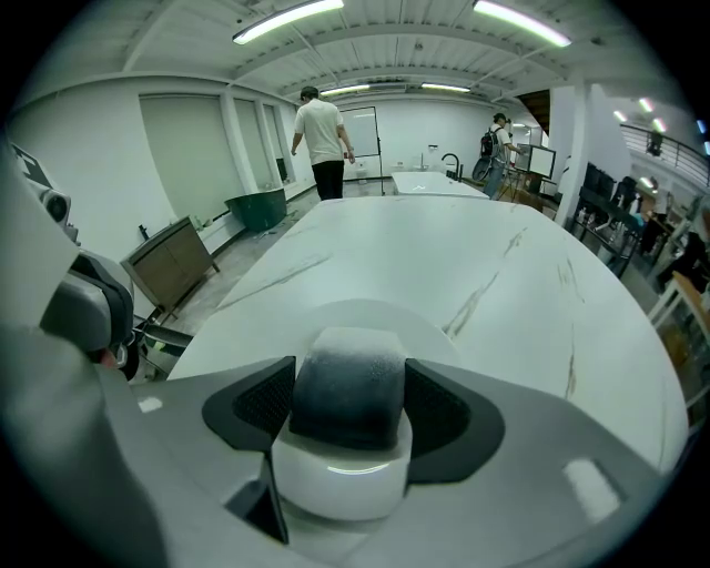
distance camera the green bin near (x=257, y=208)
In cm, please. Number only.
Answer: 236.0
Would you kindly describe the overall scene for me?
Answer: A gripper is positioned over a large white table with a marble-like pattern in a bright, white-walled room. Further back, one person in a white shirt is facing away, and another wearing a backpack is near some equipment. Long ceiling lights hang overhead, and the right side of the room looks more cluttered.
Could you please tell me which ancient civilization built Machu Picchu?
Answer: The Inca.
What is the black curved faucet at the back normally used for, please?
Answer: Dispensing water.
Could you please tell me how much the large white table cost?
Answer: I can't tell from the photo.
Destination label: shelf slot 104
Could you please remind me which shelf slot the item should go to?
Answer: The item should go to shelf slot 104.
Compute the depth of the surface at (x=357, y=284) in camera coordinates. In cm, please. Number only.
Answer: 19.4
